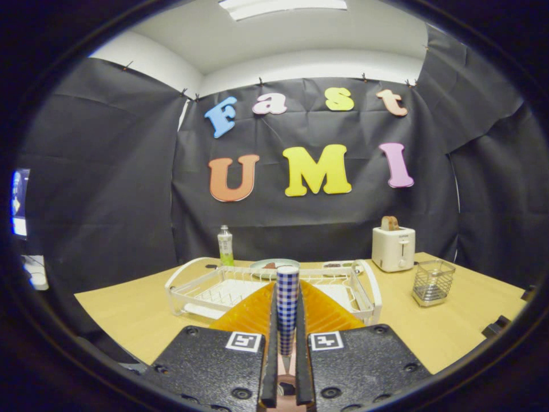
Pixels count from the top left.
Locate the boxy white toaster and estimate the distance from the camera (centimetres). Don't guess: give N/A if it isn't shown.

<393, 248>, 51.9cm

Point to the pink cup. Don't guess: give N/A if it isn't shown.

N/A

